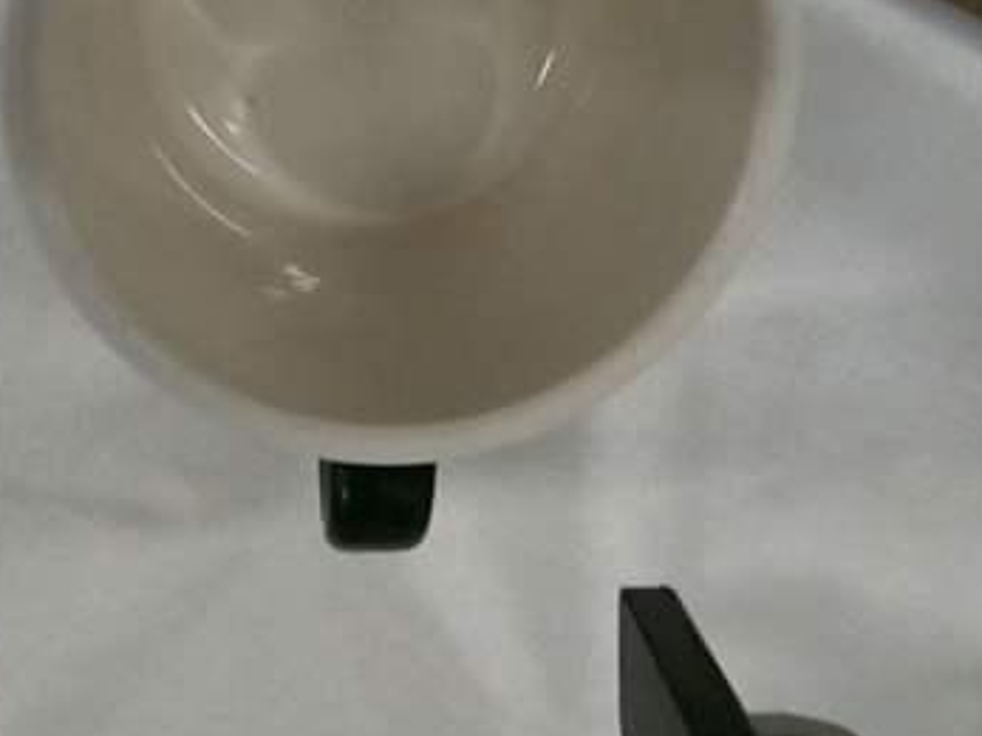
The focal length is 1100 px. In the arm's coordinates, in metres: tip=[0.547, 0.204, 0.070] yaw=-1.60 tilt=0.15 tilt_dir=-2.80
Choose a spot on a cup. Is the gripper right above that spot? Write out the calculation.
Cup: at (400, 49)
Spot straight below the gripper: (298, 414)
Gap right in the image: about 0.022 m
Gap up in the image: about 0.075 m
Image right, in the arm's axes = (cos(yaw), sin(yaw)) = (cos(-1.60), sin(-1.60)) = (-0.029, -1.000)
Image up, in the arm's axes = (-sin(yaw), cos(yaw)) = (1.000, -0.029)
Move = gap right * image right + gap up * image up = 0.022 * (-0.029, -1.000) + 0.075 * (1.000, -0.029) = (0.074, -0.024) m
New position = tip + move = (0.547, 0.204) + (0.074, -0.024) = (0.621, 0.180) m
Distance to move = sqrt(0.074^2 + (-0.024)^2) = 0.078 m
Lined up (within 0.02 m)? 0.078 >= 0.02, so no
